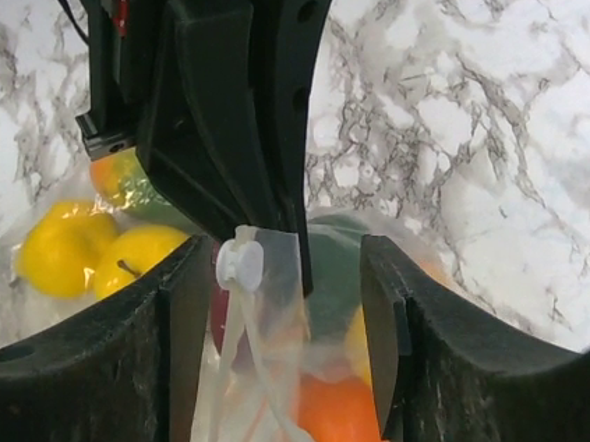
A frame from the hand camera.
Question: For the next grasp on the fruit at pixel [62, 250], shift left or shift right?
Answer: Left.

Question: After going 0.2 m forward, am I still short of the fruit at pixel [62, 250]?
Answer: No

